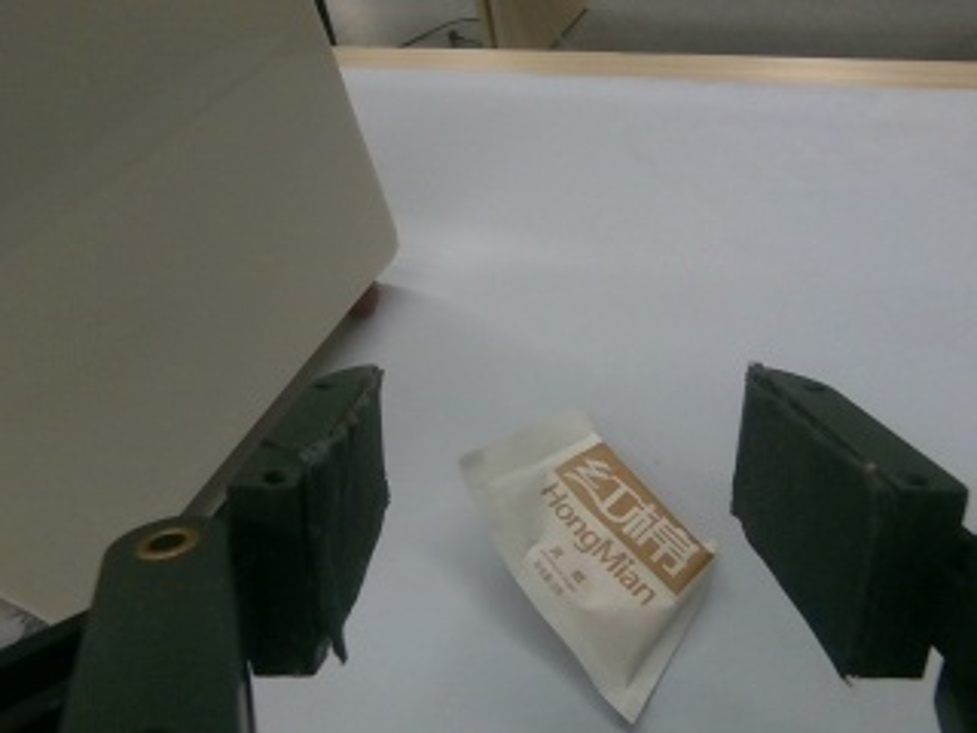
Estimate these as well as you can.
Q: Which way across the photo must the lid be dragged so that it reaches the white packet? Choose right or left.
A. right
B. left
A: A
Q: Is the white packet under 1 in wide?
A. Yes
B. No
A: B
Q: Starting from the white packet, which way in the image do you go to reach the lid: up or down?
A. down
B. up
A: B
